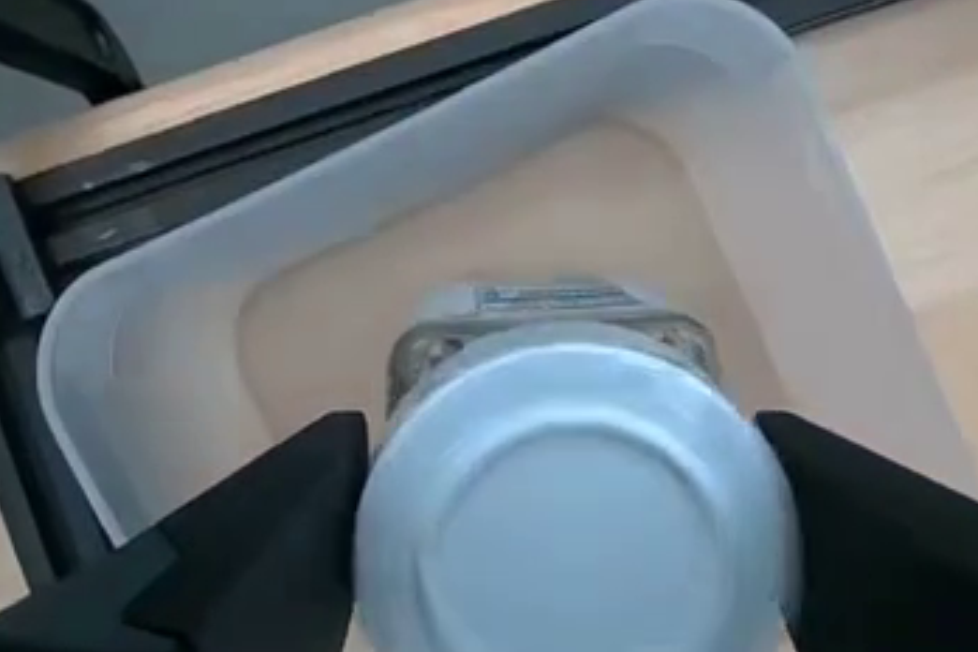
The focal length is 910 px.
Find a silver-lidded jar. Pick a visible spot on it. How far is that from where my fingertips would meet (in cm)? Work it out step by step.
Where the fingertips would meet: at (555, 466), depth: about 11.0 cm
Silver-lidded jar: at (580, 546), depth: about 8.6 cm
Ahead = object depth - fingertip depth = 8.6 - 11.0 = -2.4 cm
Right of the fingertips: about 0.0 cm
Down from the fingertips: about 0.4 cm
Straight-line distance = sqrt(ahead^2 + right^2 + down^2) = sqrt((-2.4)^2 + 0.0^2 + 0.4^2) = 2.4 cm
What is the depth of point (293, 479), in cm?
8.6
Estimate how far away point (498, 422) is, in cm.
8.6
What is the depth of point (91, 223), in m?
0.19
